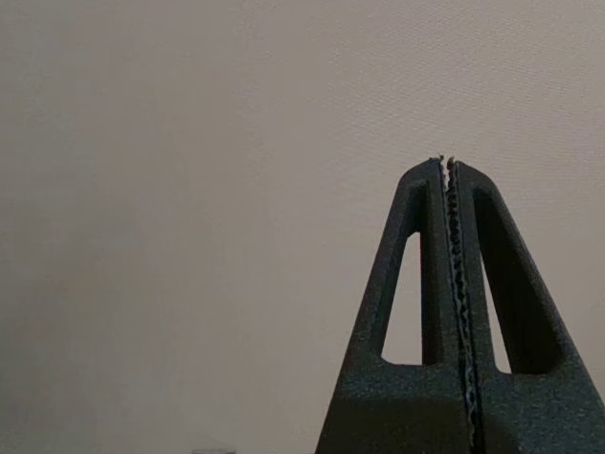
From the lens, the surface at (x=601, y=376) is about 54 centimetres away.
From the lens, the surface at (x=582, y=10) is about 30 centimetres away.
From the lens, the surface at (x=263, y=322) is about 48 centimetres away.
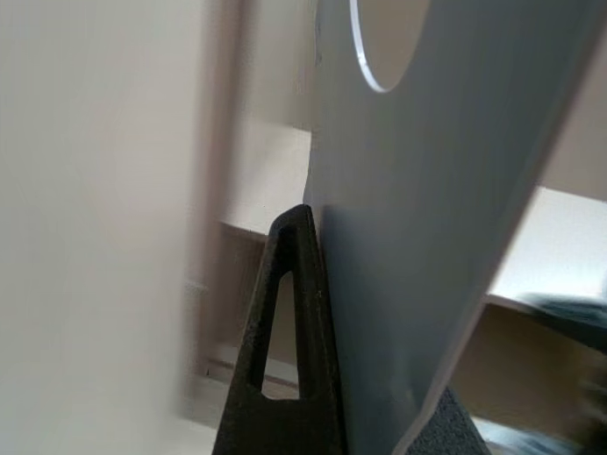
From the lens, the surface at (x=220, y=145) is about 96 centimetres away.
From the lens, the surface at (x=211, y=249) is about 105 centimetres away.
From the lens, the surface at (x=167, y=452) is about 106 centimetres away.
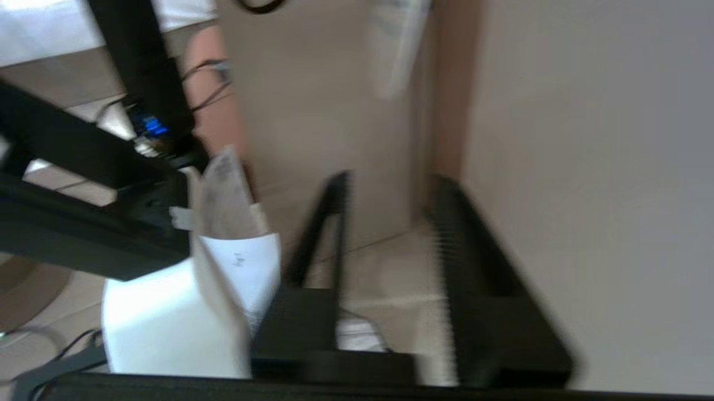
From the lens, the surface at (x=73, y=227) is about 20 centimetres away.
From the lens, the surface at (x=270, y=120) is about 70 centimetres away.
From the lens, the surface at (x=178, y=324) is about 25 centimetres away.
